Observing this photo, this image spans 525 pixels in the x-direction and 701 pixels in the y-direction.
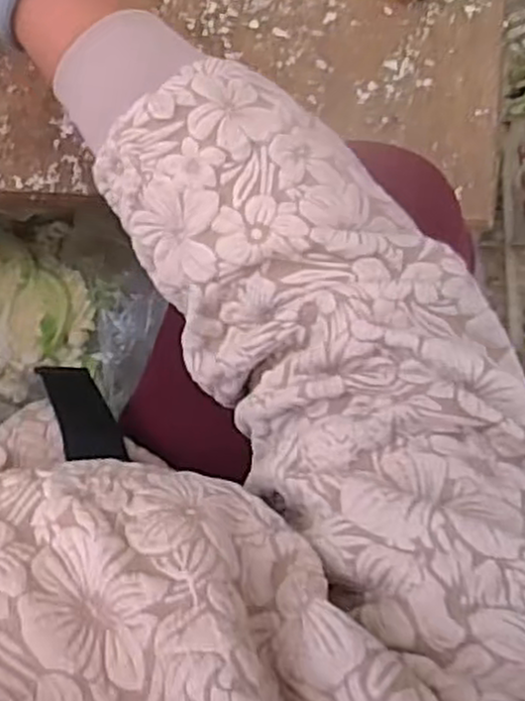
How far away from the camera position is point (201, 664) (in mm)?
180

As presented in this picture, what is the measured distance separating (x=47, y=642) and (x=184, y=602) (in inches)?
1.47

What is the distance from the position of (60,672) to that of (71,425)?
0.565 ft

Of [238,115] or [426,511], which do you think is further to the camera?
[238,115]

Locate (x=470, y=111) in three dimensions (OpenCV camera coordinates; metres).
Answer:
(0.132, -0.154, 0.487)

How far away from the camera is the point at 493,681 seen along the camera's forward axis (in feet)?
0.647

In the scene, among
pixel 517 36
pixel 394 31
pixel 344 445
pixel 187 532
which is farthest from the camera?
pixel 517 36

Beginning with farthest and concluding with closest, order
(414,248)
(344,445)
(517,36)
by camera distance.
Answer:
1. (517,36)
2. (414,248)
3. (344,445)

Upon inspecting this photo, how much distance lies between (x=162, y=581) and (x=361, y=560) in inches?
2.15

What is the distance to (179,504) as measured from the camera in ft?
0.754

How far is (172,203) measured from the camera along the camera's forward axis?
298 millimetres

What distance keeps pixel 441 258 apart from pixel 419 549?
4.49 inches

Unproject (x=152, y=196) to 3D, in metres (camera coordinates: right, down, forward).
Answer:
(-0.045, -0.063, 0.302)

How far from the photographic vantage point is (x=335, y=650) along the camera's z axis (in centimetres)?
18.7

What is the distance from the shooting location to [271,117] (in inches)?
11.62

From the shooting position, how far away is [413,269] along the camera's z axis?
0.937 feet

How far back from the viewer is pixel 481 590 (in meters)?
0.211

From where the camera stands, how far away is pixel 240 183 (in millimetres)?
288

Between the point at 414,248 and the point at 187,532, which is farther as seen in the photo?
the point at 414,248

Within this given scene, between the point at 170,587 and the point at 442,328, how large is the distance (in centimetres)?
13.4

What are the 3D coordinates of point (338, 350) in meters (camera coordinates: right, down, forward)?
(0.025, -0.001, 0.264)

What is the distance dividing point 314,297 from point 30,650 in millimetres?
143
